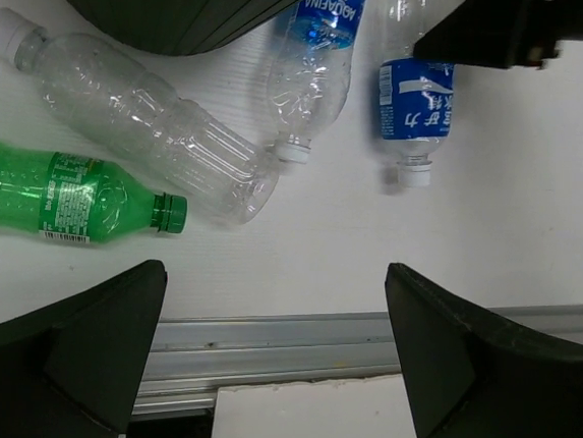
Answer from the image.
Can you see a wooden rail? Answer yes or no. No
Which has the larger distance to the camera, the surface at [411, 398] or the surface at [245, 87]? The surface at [245, 87]
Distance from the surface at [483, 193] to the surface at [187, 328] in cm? Approx. 36.0 cm
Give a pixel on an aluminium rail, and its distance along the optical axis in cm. [276, 338], 40.1 cm
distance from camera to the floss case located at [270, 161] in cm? Not found
